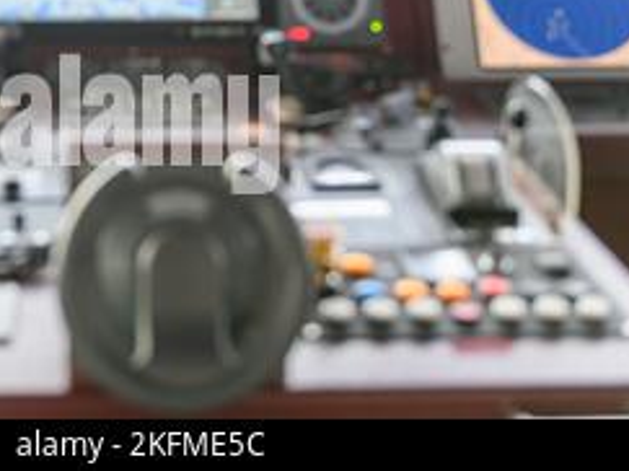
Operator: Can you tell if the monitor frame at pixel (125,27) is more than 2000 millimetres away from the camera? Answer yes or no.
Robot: yes
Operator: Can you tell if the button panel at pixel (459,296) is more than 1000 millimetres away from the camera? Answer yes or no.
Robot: yes
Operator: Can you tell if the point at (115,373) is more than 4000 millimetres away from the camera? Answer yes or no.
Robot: no
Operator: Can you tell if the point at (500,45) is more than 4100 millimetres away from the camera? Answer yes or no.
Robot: no
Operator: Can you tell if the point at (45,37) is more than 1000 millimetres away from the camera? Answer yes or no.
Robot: yes
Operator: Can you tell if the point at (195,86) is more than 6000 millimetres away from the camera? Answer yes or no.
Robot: no
